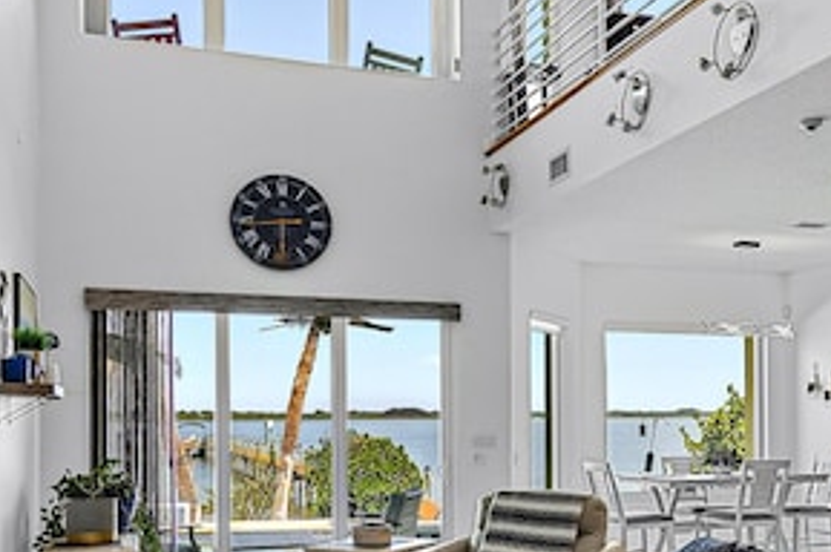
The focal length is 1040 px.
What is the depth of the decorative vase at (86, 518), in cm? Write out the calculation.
Endpoints: (61, 520), (118, 520)
True size ≈ 27.2 cm
Size in the image = 118 - 61 = 57 px
Distance = focal length × true size / size in the image = 1040 × 27.2 / 57 = 496.3 cm
